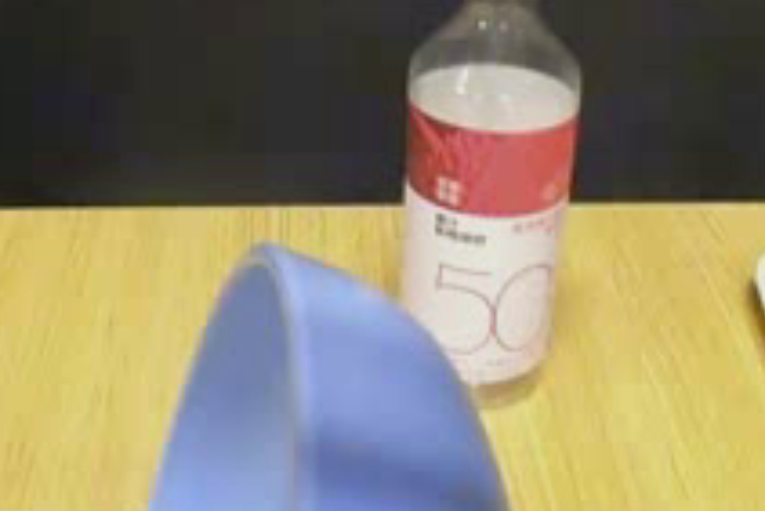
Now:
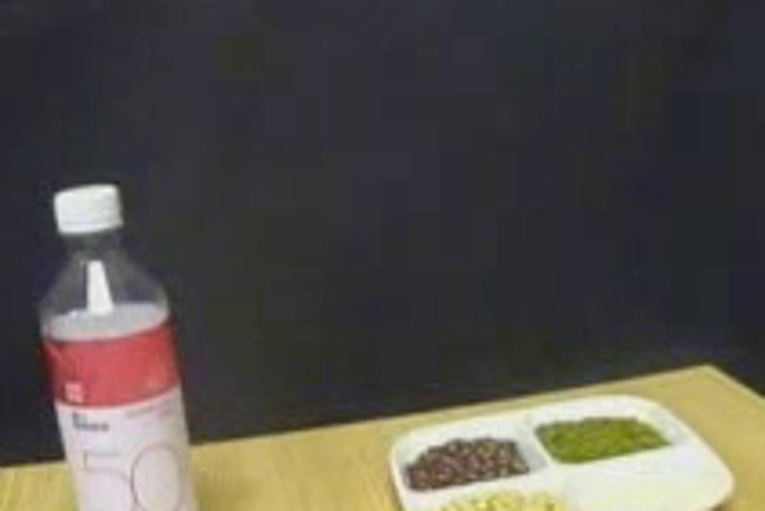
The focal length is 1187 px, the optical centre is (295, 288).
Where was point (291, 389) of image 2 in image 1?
[628, 152]
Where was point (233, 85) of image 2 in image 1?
out of view
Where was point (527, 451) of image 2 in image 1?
out of view
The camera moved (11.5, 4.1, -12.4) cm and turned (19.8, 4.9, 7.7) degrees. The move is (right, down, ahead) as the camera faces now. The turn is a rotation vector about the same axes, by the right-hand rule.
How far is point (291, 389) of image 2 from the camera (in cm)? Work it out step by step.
In image 1: (628, 152)
Lens distortion: too large to triangulate
Estimated depth ≈ 75.6 cm
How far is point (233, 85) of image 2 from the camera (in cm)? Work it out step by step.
In image 1: out of view, so can't triangulate
Estimated depth ≈ 71.5 cm
